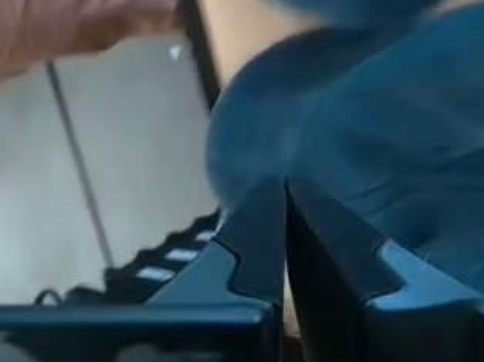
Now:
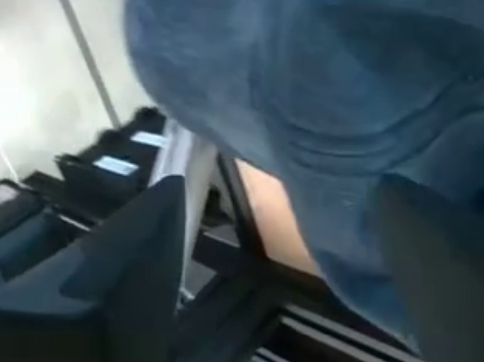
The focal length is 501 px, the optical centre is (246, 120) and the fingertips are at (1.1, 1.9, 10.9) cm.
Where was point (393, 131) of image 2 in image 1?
[364, 195]
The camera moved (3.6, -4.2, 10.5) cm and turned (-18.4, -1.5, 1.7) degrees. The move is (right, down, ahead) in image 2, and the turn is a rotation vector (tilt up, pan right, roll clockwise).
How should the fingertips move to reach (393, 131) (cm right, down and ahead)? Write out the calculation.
In image 1: (364, 195)
Lens distortion: small
Without the rotation = (364, 195) rotated by (18.4, 1.5, -1.7) degrees = (378, 29)
Shift in y = 29 - 131 = -102 px
Pixels from centre = 29 - 120 = -91 px
Depth = (focal length * move down - pixels from centre * move ahead) / shift = (501 * (-4.2) - (-91) * 10.5) / (-102) = (-2104.2 - (-955.5)) / (-102) = -1148.7 / (-102) = 11.3 cm
Right of the camera = (x - centre x) * depth / focal length = (393 - 246) * 11.3 / 501 = 3.3 cm
Down from the camera = (y - centre y) * depth / focal length = (131 - 120) * 11.3 / 501 = 0.2 cm
From the fingertips = (right, down, depth) - fingertips = (3.3, 0.2, 11.3) - (1.1, 1.9, 10.9) = (2.2, -1.7, 0.4) cm
Between the fingers? maybe
